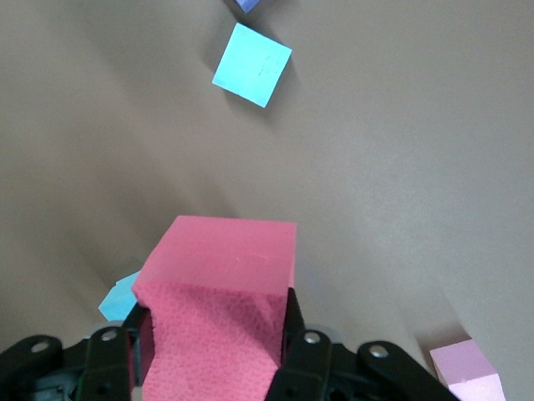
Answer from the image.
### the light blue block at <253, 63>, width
5.9cm

